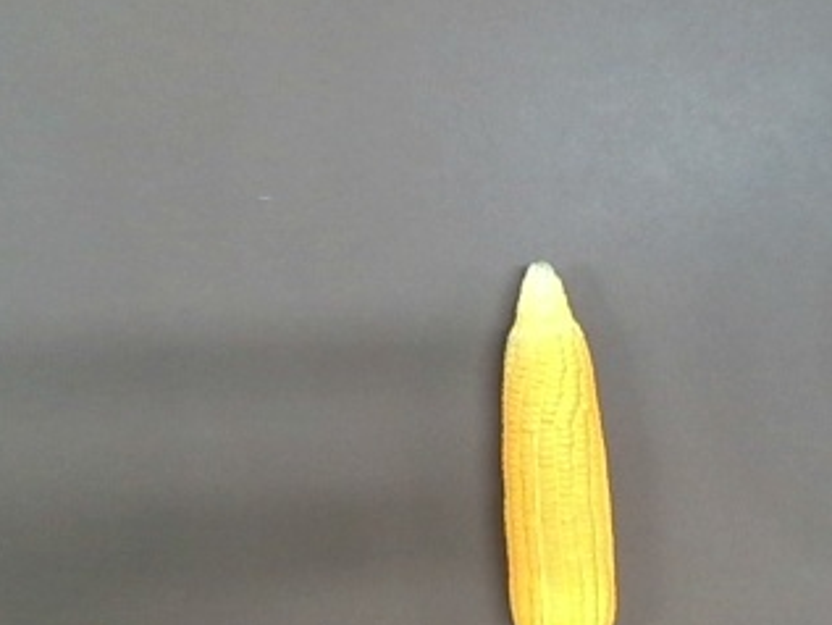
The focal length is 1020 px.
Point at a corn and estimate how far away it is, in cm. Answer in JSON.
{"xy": [560, 537], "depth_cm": 45.6}
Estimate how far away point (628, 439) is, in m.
0.495
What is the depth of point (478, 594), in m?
0.506
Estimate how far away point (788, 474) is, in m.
0.496
